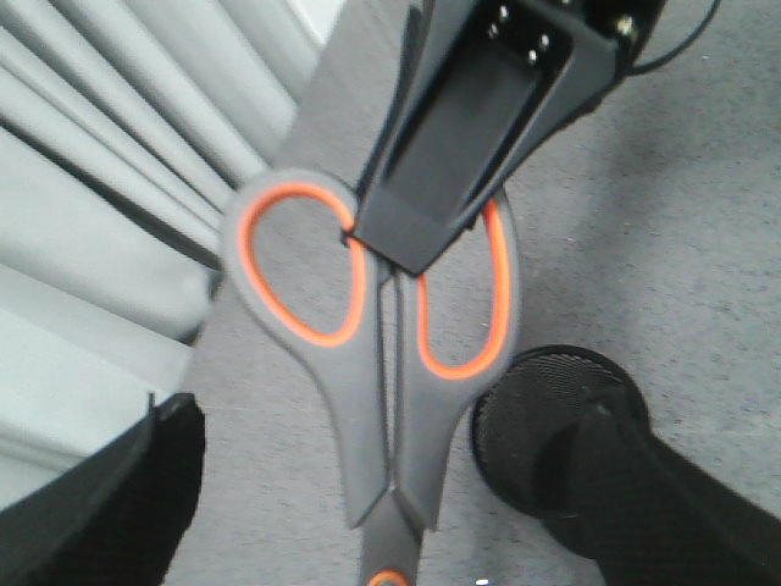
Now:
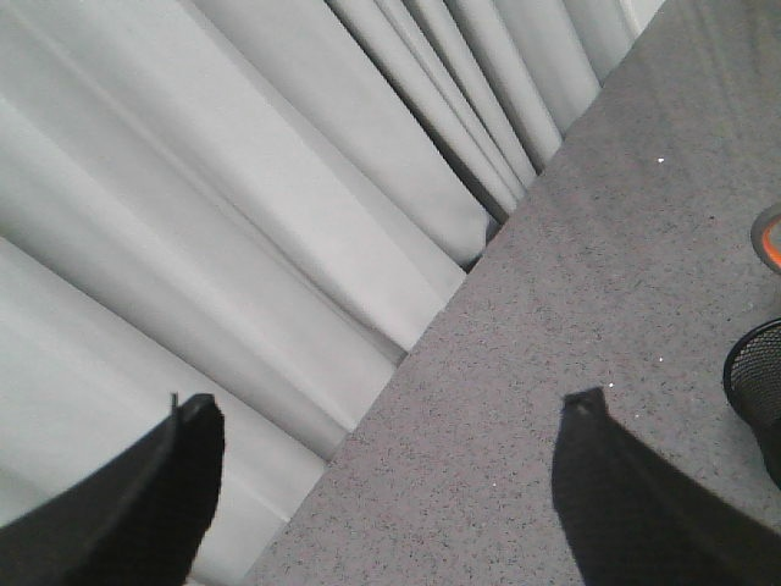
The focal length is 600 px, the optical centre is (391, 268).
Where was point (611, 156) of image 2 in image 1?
hidden
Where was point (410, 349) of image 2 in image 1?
hidden
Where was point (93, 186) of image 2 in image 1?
out of view
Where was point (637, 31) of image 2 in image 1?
[322, 43]
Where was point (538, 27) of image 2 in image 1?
[209, 47]
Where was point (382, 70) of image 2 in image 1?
[0, 120]
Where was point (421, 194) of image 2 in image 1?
[104, 266]
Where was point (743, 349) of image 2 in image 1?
[485, 403]
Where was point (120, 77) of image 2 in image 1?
out of view
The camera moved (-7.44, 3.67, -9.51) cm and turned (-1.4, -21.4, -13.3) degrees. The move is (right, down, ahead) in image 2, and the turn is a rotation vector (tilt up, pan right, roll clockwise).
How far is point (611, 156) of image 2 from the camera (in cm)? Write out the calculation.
Match in image 1: hidden, so can't triangulate
Depth by eye ≈ 76.2 cm
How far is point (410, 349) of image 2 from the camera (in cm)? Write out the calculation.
Match in image 1: hidden, so can't triangulate
Depth by eye ≈ 71.4 cm
